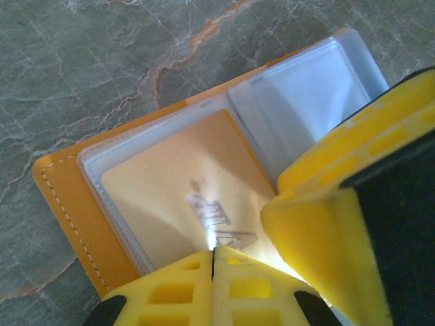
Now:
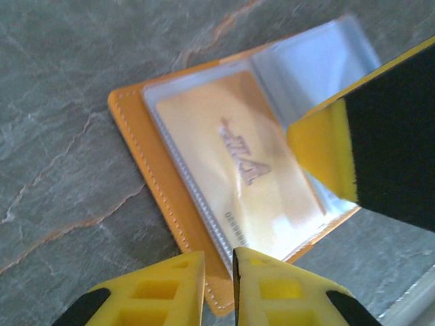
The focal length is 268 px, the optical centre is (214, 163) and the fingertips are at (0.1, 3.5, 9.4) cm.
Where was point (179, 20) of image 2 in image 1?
[149, 29]
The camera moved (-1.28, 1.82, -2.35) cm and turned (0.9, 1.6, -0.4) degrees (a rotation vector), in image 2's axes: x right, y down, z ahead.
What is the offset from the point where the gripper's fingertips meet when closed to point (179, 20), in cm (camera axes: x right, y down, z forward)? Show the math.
Match in image 1: (149, 29)
Lens distortion: small
Without the rotation = (149, 29) rotated by (-0.9, -1.6, 0.4) degrees = (142, 33)
Shift in x = 142 - 179 = -37 px
Pixels from centre = 142 - 214 = -72 px
Depth = (focal length × move right - pixels from centre × move ahead) / shift = (268 × (-1.28) - (-72) × (-2.35)) / (-37) = (-343.04 - 169.2) / (-37) = -512.24 / (-37) = 13.8 cm
Right of the camera = (x - centre x) × depth / focal length = (179 - 214) × 13.8 / 268 = -1.8 cm
Down from the camera = (y - centre y) × depth / focal length = (20 - 163) × 13.8 / 268 = -7.4 cm
Offset = (right, down, depth) - fingertips = (-1.8, -7.4, 13.8) - (0.1, 3.5, 9.4) = (-1.9, -10.9, 4.4) cm
Between the fingers? no
